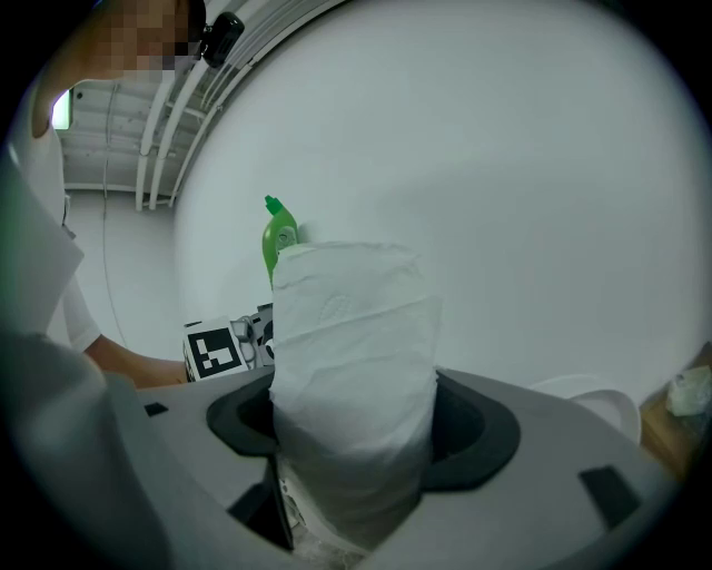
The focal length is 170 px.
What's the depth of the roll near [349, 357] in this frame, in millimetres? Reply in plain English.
In this image, the depth of the roll near [349, 357] is roughly 73mm.
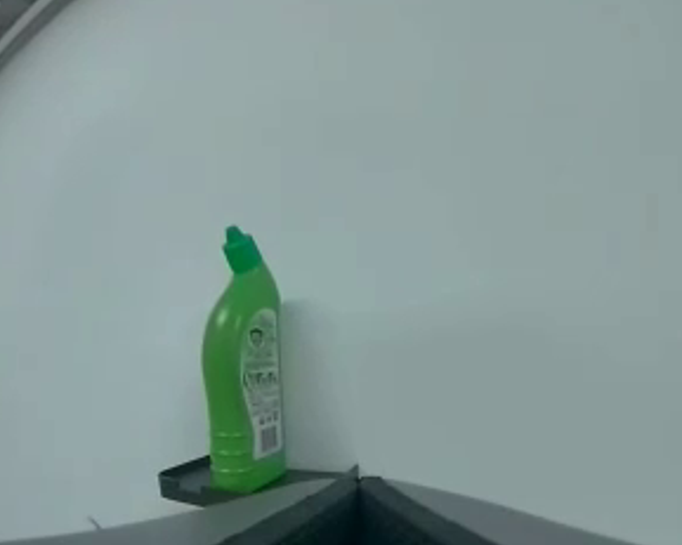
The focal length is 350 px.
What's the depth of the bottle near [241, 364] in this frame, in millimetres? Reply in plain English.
In this image, the depth of the bottle near [241, 364] is roughly 284mm.
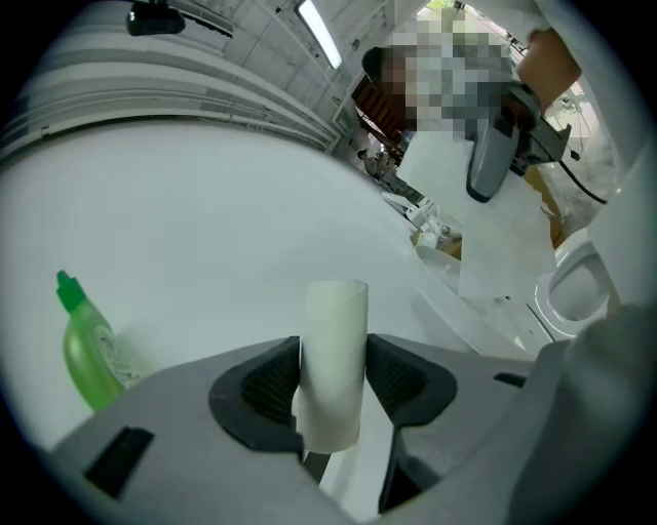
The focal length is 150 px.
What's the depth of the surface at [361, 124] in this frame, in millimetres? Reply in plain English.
In this image, the depth of the surface at [361, 124] is roughly 3197mm.
